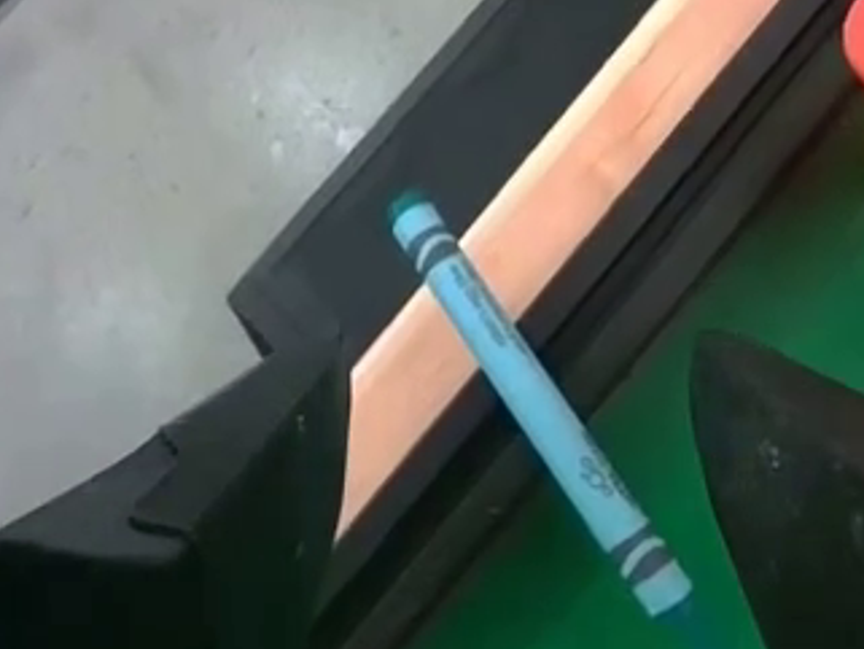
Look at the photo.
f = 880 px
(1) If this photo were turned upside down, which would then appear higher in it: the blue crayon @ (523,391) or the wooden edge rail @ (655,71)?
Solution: the blue crayon
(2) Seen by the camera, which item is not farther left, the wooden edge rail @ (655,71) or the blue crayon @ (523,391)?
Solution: the wooden edge rail
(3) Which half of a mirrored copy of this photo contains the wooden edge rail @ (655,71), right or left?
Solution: left
